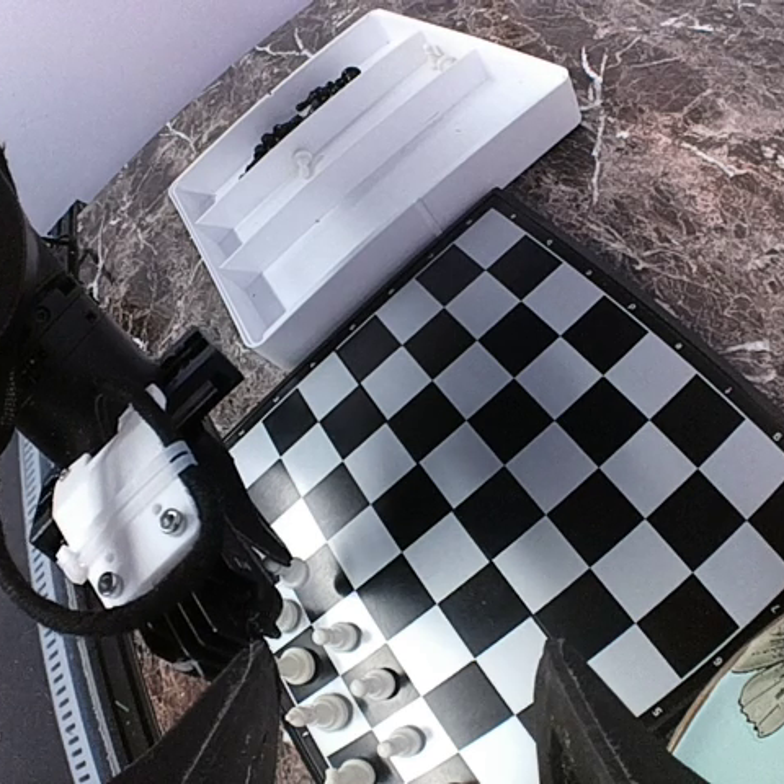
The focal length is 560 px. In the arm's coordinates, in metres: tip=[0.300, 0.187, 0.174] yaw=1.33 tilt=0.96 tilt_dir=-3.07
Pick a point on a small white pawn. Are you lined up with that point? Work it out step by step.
Small white pawn: pixel (407, 742)
Where the gripper would land if lowered straight down: (558, 652)
Offset right in the picture ≈ -0.065 m
Offset up in the picture ≈ -0.040 m
Picture right, in the arm's axes = (cos(yaw), sin(yaw)) = (cos(1.33), sin(1.33)) = (0.238, 0.971)
Picture up, in the arm's axes = (-sin(yaw), cos(yaw)) = (-0.971, 0.238)
Move = offset right × picture right + offset up × picture up = -0.065 × (0.238, 0.971) + (-0.040) × (-0.971, 0.238) = (0.023, -0.073) m
New position = tip + move = (0.300, 0.187) + (0.023, -0.073) = (0.323, 0.114) m
Length of the move = √(0.023² + (-0.073)²) = 0.077 m
Lined up (within 0.02 m)? 0.077 ≥ 0.02, so no
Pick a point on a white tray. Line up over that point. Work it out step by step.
White tray: pixel (449, 113)
Where the gripper would land if lowered straight down: (558, 652)
Offset right in the picture ≈ -0.032 m
Offset up in the picture ≈ 0.373 m
Picture right, in the arm's axes = (cos(yaw), sin(yaw)) = (cos(1.33), sin(1.33)) = (0.238, 0.971)
Picture up, in the arm's axes = (-sin(yaw), cos(yaw)) = (-0.971, 0.238)
Move = offset right × picture right + offset up × picture up = -0.032 × (0.238, 0.971) + 0.373 × (-0.971, 0.238) = (-0.370, 0.058) m
New position = tip + move = (0.300, 0.187) + (-0.370, 0.058) = (-0.070, 0.245) m
Length of the move = √((-0.370)² + 0.058²) = 0.375 m
Already lined up (within 0.02 m)? 0.375 ≥ 0.02, so no
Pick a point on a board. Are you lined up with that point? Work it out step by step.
Board: pixel (512, 461)
Where the gripper would land if lowered straight down: (558, 652)
Offset right in the picture ≈ -0.013 m
Offset up in the picture ≈ 0.090 m
Picture right, in the arm's axes = (cos(yaw), sin(yaw)) = (cos(1.33), sin(1.33)) = (0.238, 0.971)
Picture up, in the arm's axes = (-sin(yaw), cos(yaw)) = (-0.971, 0.238)
Move = offset right × picture right + offset up × picture up = -0.013 × (0.238, 0.971) + 0.090 × (-0.971, 0.238) = (-0.090, 0.009) m
New position = tip + move = (0.300, 0.187) + (-0.090, 0.009) = (0.210, 0.196) m
Length of the move = √((-0.090)² + 0.009²) = 0.090 m
Lined up (within 0.02 m)? 0.090 ≥ 0.02, so no
